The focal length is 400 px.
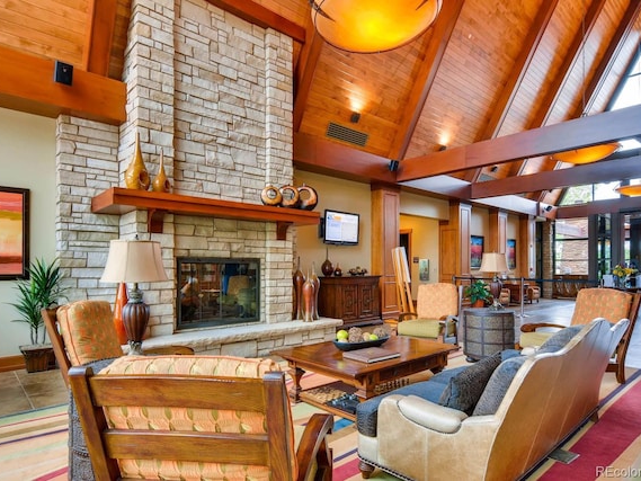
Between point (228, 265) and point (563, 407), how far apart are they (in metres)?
4.02

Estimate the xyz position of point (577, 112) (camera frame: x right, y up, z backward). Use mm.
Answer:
(7073, 3542, -11333)

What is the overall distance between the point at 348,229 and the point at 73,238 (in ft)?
15.8

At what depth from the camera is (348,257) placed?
808cm

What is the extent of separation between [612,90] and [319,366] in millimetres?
12995

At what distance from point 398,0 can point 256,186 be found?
3.23m

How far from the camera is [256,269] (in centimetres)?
559

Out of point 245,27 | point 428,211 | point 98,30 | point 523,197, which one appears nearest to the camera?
point 98,30

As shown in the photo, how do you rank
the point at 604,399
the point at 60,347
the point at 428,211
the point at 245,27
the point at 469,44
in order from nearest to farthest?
the point at 60,347 < the point at 604,399 < the point at 245,27 < the point at 469,44 < the point at 428,211

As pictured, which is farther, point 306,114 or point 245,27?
point 306,114

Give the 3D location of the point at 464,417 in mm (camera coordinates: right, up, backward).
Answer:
(655, -805, -1854)

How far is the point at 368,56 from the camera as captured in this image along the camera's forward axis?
6.83 m

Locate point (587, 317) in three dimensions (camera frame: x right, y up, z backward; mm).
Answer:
(2946, -847, -4545)

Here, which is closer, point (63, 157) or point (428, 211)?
point (63, 157)

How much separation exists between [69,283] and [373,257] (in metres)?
5.62

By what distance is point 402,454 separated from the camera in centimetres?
203

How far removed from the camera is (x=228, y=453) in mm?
1086

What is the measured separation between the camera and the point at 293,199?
18.1 ft

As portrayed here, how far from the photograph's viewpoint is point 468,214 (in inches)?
431

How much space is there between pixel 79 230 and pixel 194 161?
1.54 meters

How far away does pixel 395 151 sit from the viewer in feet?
27.0

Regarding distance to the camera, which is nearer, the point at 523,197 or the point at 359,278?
the point at 359,278

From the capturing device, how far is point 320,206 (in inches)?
300
